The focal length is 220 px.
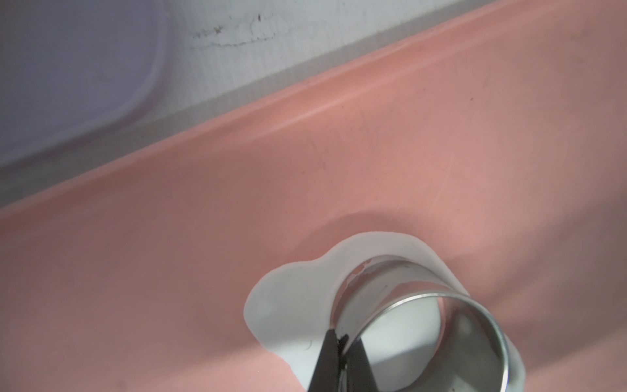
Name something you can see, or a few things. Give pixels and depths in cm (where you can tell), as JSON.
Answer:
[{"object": "dough", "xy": [289, 298], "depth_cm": 10.9}, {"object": "metal ring", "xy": [390, 284]}]

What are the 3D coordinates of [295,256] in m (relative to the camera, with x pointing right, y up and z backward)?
(-0.015, -0.024, -0.107)

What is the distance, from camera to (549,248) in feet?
0.41

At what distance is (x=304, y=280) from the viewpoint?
0.359ft

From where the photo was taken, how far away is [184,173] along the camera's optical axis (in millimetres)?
96

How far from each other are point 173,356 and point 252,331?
0.04 m

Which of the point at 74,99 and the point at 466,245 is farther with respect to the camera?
the point at 466,245

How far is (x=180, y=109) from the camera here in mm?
95

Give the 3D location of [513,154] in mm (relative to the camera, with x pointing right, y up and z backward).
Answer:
(99, 25, -116)

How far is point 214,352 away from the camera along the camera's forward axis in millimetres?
106

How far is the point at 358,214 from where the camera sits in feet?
0.36

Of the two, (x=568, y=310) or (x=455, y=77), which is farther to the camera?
(x=568, y=310)

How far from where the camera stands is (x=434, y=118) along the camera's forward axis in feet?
0.36

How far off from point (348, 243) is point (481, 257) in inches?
2.90

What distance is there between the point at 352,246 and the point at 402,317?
41 millimetres

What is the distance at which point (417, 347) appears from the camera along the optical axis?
0.11m

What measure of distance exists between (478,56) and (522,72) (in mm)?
26
